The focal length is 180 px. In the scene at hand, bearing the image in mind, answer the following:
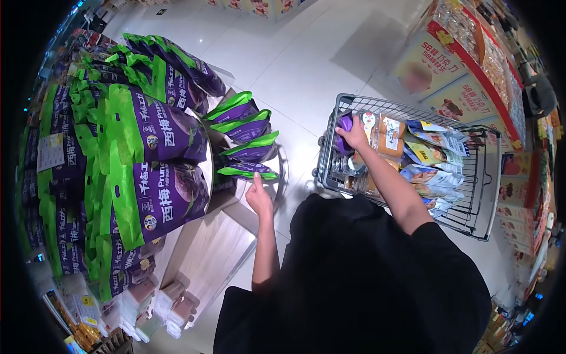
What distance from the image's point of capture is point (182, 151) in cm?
35.6

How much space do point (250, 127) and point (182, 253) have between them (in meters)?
0.580

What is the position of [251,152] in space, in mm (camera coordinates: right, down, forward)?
(-135, -94, 598)

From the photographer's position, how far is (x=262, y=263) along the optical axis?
42.4 cm

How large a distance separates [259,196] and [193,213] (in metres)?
0.184

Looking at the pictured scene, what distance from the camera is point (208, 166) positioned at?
47.4 centimetres

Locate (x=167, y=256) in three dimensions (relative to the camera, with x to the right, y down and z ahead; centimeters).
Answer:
(-43.9, 26.9, 48.9)

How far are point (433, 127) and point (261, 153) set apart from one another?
66.8 cm

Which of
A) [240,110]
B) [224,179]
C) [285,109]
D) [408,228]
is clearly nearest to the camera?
[408,228]

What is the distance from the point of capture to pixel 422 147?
580mm

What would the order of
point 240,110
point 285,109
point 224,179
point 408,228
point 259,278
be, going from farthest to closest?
point 285,109, point 224,179, point 240,110, point 259,278, point 408,228

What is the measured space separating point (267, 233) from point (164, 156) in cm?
31.0

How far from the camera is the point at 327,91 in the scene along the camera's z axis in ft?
4.264

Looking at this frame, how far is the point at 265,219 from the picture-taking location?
0.471m

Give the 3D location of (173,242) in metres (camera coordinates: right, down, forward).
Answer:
(-0.396, 0.208, 0.487)

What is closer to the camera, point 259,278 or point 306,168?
point 259,278

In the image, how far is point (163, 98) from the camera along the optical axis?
367mm

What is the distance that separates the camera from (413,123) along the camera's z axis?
0.608 m

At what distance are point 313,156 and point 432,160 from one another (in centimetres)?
89.2

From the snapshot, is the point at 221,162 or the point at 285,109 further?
the point at 285,109

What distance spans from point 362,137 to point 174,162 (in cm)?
52.4

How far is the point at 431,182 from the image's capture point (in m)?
0.583

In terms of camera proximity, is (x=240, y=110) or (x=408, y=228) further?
(x=240, y=110)
